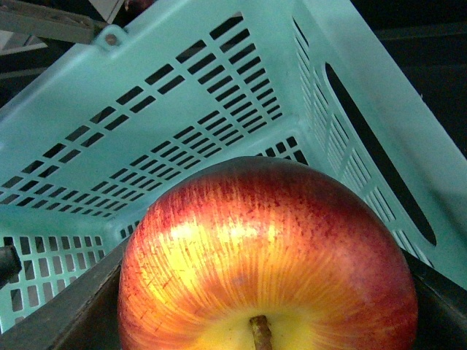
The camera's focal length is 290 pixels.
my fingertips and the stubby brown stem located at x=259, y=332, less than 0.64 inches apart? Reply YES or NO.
NO

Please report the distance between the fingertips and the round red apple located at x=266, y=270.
roughly 4 centimeters

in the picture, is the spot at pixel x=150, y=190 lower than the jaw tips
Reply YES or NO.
NO

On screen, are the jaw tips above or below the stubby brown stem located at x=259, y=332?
above

